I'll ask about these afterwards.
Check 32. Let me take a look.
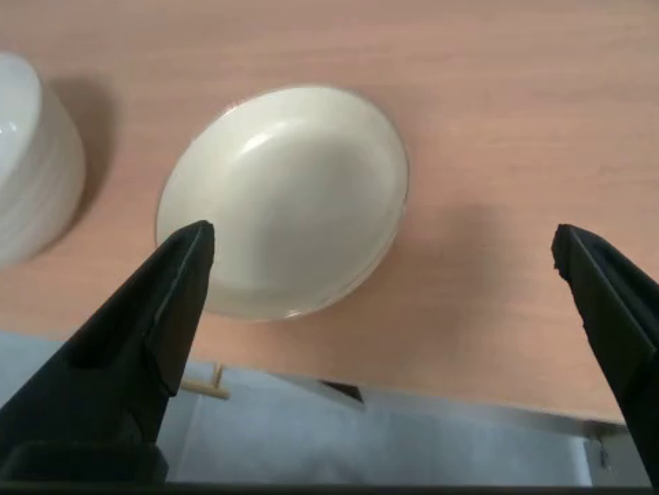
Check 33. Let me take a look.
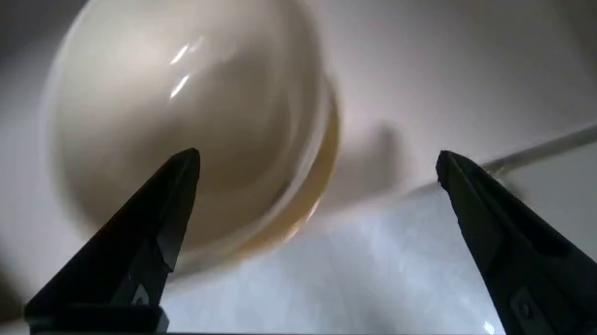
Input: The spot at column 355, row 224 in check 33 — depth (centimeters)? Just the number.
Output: 59.4
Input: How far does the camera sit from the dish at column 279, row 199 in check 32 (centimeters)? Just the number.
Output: 27.6
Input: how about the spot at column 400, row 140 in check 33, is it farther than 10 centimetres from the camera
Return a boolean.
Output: true
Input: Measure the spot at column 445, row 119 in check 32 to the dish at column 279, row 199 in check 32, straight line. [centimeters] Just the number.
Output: 11.3
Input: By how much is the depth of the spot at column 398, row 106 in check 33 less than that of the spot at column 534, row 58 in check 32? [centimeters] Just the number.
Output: 8.0
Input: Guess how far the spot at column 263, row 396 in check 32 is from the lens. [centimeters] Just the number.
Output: 105.3
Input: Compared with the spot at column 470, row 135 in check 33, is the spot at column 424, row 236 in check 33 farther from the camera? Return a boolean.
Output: true
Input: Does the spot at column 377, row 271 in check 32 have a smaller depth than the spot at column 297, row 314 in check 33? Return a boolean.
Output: true
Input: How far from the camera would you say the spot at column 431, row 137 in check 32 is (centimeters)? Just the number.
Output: 27.0
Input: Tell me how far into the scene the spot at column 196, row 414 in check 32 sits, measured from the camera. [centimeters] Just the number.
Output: 108.5
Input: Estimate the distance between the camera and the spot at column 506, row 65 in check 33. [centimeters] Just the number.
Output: 18.1
